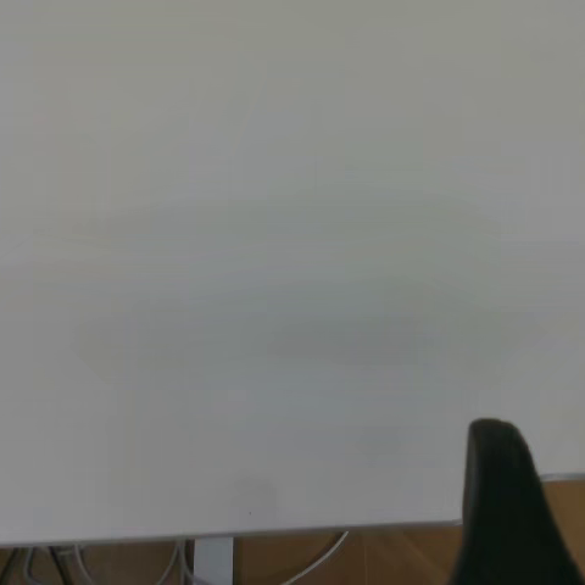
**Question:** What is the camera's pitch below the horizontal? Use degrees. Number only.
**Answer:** 62

